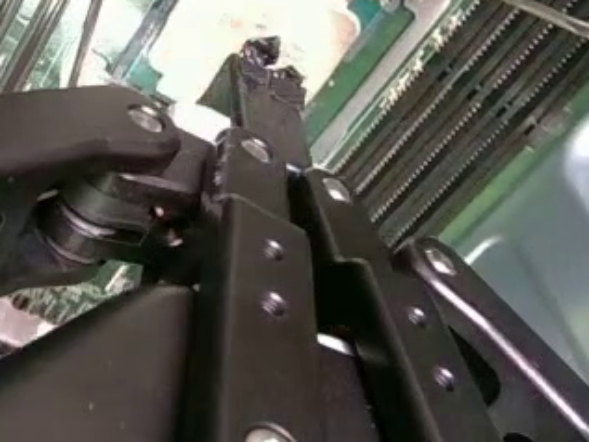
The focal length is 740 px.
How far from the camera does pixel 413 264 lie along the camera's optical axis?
0.407ft

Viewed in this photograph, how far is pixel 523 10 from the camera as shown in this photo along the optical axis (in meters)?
0.179

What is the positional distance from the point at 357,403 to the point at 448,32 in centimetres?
12.7

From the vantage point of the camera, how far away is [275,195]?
115mm

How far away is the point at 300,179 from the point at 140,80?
0.239ft

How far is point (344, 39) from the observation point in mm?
182

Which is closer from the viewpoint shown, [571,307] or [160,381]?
[160,381]

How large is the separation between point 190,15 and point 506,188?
106 millimetres

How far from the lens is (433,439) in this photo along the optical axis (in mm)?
81

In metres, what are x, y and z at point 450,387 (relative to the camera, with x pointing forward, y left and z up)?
(0.092, -0.018, -0.019)

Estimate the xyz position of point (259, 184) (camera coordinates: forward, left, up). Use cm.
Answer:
(11.5, 0.6, 0.6)

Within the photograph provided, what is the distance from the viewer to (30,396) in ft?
0.211

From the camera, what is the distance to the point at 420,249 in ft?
0.420

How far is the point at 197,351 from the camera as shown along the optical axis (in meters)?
0.077

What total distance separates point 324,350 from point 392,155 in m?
0.121

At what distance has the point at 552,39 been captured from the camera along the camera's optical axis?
0.631 ft

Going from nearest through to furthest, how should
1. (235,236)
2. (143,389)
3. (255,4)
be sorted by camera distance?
(143,389) → (235,236) → (255,4)

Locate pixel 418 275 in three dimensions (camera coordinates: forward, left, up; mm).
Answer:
(122, -19, -8)

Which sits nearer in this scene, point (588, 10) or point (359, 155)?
point (588, 10)

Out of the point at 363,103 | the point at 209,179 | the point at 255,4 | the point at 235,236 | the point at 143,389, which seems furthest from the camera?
the point at 363,103

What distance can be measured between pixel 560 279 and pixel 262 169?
0.354 feet

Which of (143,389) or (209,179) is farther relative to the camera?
(209,179)
